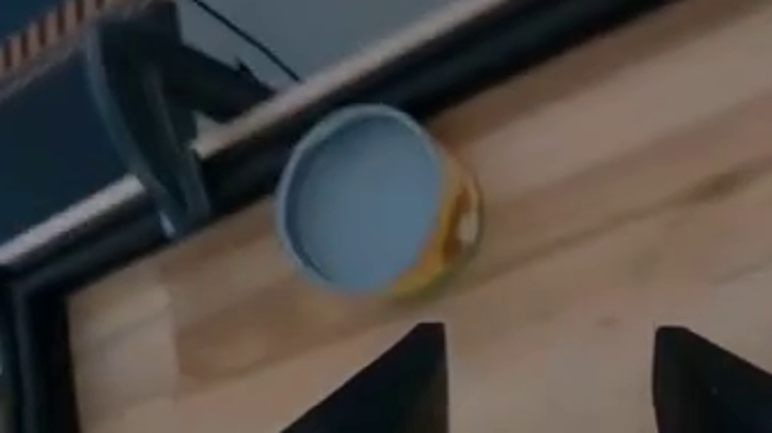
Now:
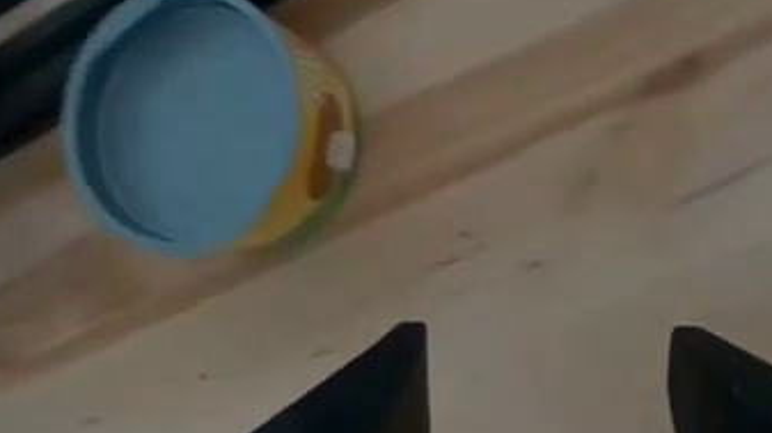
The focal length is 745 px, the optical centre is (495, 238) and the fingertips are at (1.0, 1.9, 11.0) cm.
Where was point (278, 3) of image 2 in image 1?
[430, 120]
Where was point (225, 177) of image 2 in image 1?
[386, 240]
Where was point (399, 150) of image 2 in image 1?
[511, 231]
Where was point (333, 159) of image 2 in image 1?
[462, 233]
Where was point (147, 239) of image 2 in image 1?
[324, 281]
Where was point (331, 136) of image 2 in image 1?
[461, 216]
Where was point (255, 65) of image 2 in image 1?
[413, 163]
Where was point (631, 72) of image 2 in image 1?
[684, 182]
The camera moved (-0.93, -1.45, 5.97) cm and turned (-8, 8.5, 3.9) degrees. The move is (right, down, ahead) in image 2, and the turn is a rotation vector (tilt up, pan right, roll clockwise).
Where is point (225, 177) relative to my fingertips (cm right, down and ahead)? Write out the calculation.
Same point in image 1: (386, 240)
Lens distortion: small
With the camera's turn undone = (386, 240) rotated by (8, -8.5, -3.9) degrees = (265, 145)
Shift in x = 265 - 225 = 40 px
Pixels from centre = 265 - 495 = -230 px
Depth = (focal length × move right - pixels from centre × move ahead) / shift = (745 × (-0.93) - (-230) × 5.97) / 40 = (-692.85 - (-1373.1)) / 40 = 680.25 / 40 = 17.0 cm
Right of the camera = (x - centre x) × depth / focal length = (225 - 495) × 17.0 / 745 = -6.2 cm
Down from the camera = (y - centre y) × depth / focal length = (177 - 238) × 17.0 / 745 = -1.4 cm
Offset = (right, down, depth) - fingertips = (-6.2, -1.4, 17.0) - (1.0, 1.9, 11.0) = (-7.2, -3.3, 6.0) cm
Would closing now pinch that exact spot? no
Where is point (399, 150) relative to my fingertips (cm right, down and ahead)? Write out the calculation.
Same point in image 1: (511, 231)
Lens distortion: small
With the camera's turn undone = (511, 231) rotated by (8, -8.5, -3.9) degrees = (395, 128)
Shift in y = 128 - 150 = -22 px
Pixels from centre = 128 - 238 = -110 px
Depth = (focal length × move down - pixels from centre × move ahead) / shift = (745 × (-1.45) - (-110) × 5.97) / (-22) = (-1080.25 - (-656.7)) / (-22) = -423.55 / (-22) = 19.3 cm
Right of the camera = (x - centre x) × depth / focal length = (399 - 495) × 19.3 / 745 = -2.5 cm
Down from the camera = (y - centre y) × depth / focal length = (150 - 238) × 19.3 / 745 = -2.3 cm
Offset = (right, down, depth) - fingertips = (-2.5, -2.3, 19.3) - (1.0, 1.9, 11.0) = (-3.5, -4.2, 8.3) cm
Would closing now pinch that exact spot? no
